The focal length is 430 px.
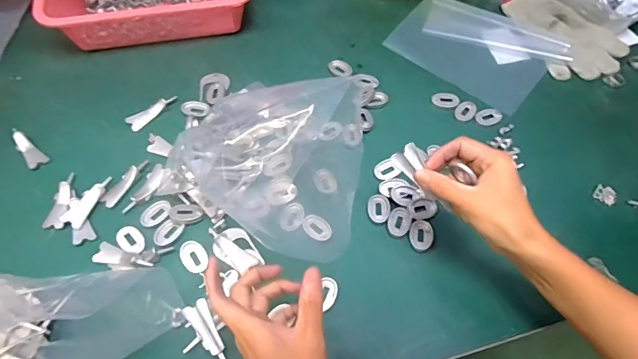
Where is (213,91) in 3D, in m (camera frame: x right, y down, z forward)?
(-0.151, -0.125, 0.614)

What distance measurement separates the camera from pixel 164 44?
2.198 feet

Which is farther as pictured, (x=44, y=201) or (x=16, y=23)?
(x=16, y=23)

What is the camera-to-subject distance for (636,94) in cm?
63.3

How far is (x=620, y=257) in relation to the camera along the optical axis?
498 millimetres

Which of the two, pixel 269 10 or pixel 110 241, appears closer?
pixel 110 241

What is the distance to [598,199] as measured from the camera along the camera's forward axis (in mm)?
540

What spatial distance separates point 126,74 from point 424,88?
43.7 cm

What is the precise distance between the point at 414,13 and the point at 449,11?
0.06m

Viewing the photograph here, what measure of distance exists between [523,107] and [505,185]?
0.30m

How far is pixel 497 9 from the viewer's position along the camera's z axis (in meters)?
0.73

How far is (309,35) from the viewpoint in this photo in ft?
2.25

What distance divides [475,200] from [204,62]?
1.511ft

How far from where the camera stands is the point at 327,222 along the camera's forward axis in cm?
50.7

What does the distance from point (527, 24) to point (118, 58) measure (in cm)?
64.5

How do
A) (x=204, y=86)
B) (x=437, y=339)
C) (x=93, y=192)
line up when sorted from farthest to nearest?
(x=204, y=86) → (x=93, y=192) → (x=437, y=339)

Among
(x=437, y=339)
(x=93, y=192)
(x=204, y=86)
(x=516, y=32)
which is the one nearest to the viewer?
(x=437, y=339)

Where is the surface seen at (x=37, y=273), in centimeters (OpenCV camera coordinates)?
(-30.6, 10.3, 47.0)

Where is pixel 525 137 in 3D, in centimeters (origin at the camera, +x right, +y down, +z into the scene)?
(27.6, -5.6, 57.8)

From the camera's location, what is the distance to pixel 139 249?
19.34 inches

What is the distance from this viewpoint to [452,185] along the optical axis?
36.8 cm

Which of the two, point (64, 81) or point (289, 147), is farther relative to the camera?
point (64, 81)

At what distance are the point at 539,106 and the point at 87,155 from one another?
0.62 metres
